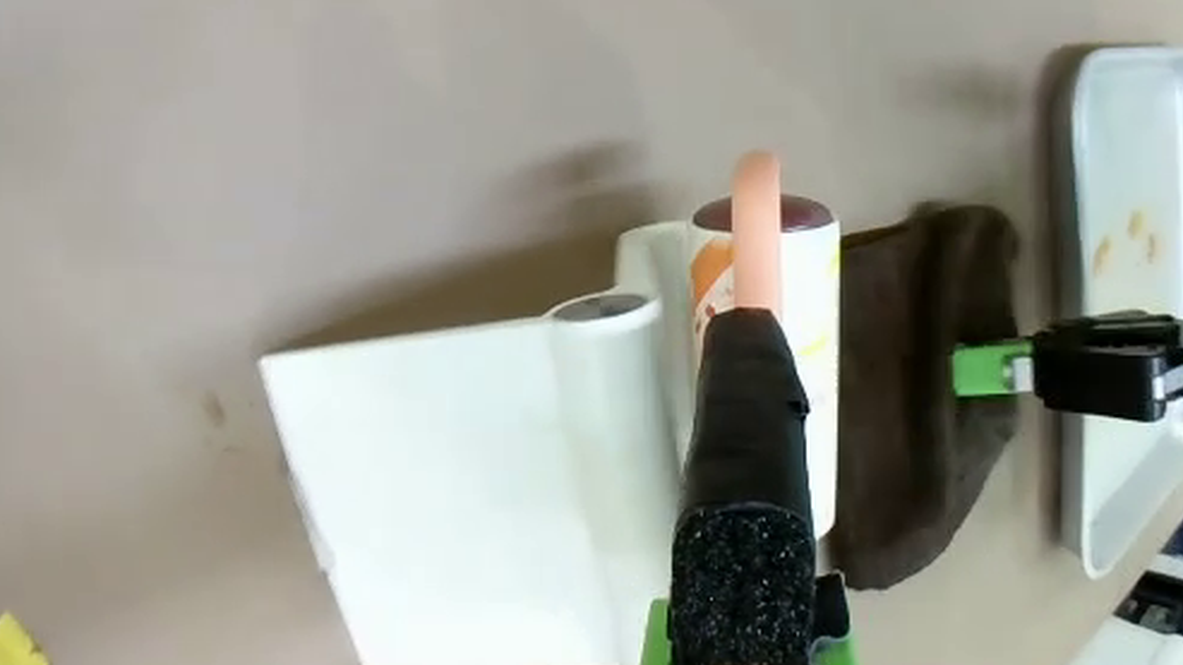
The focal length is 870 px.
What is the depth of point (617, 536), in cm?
20.2
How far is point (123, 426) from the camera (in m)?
0.194
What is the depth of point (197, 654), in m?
0.214
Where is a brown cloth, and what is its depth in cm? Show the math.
Pixel: (929, 277)
Opposite edges: (918, 570), (936, 204)
Size in the image = √((936 - 918)² + (570 - 204)²) = 366 px
Actual size ≈ 18.0 cm
Distance = focal length × actual size / size in the image = 870 × 18.0 / 366 = 42.8 cm
